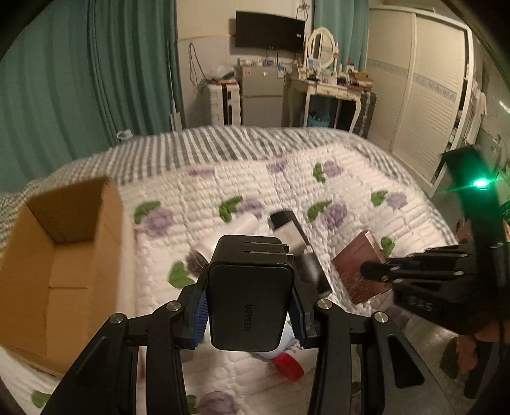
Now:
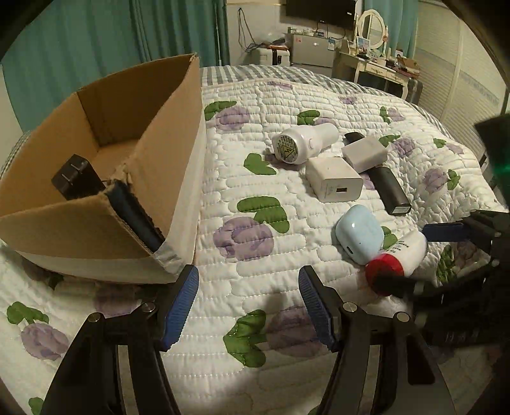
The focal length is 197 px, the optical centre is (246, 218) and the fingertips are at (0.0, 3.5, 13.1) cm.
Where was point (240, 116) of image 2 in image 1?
[164, 220]
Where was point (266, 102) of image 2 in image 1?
[187, 199]
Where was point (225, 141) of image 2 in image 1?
[153, 249]
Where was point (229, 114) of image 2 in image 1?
[155, 218]
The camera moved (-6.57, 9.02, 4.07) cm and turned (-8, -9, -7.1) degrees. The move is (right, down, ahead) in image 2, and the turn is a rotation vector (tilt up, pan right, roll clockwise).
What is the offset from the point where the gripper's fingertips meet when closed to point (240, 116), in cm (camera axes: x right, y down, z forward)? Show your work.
In image 1: (164, 220)
Lens distortion: too large to triangulate
Depth by eye ≈ 24.5 cm
Right of the camera ≈ -0.8 cm
Down from the camera ≈ -13.9 cm
From the fingertips = (right, down, depth) - fingertips = (-0.8, -13.9, 24.5) - (0.0, 3.5, 13.1) = (-0.8, -17.4, 11.4) cm
Would the fingertips close on that exact spot? no
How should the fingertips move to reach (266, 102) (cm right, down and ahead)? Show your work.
In image 1: (187, 199)
Lens distortion: too large to triangulate
Depth by eye ≈ 24.8 cm
Right of the camera ≈ 3.0 cm
Down from the camera ≈ -16.7 cm
From the fingertips = (right, down, depth) - fingertips = (3.0, -16.7, 24.8) - (0.0, 3.5, 13.1) = (3.0, -20.2, 11.7) cm
Would the fingertips close on that exact spot? no
